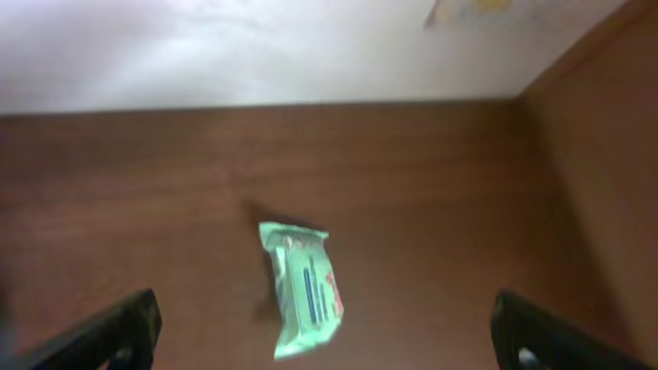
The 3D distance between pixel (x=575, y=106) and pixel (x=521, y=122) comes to 7.0 cm.
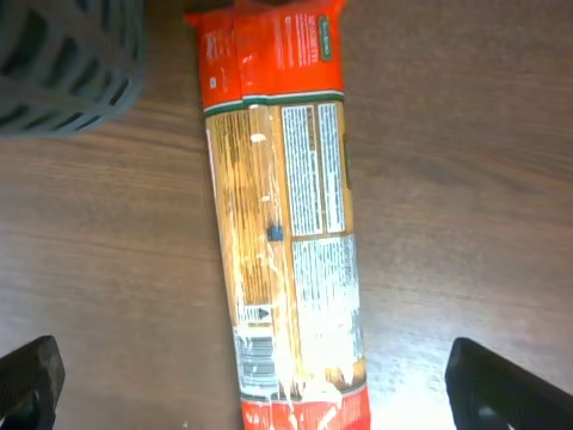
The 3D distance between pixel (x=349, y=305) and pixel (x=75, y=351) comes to 19.7 cm.
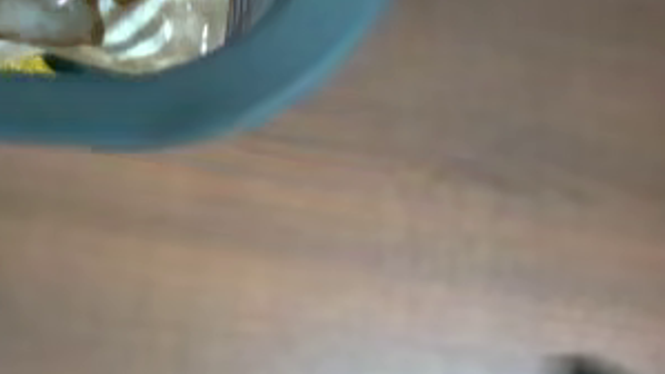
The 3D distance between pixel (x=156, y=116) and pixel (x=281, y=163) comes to 28.5 cm.
